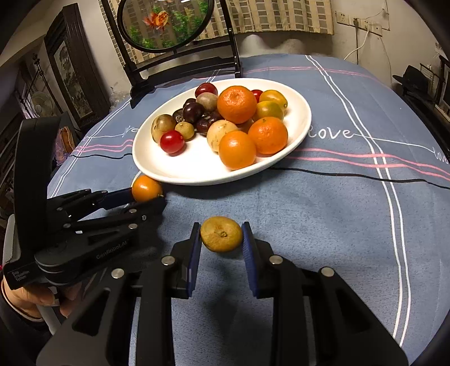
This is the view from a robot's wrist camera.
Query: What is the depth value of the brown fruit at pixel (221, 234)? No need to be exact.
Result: 10 cm
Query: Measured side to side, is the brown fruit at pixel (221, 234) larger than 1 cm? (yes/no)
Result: yes
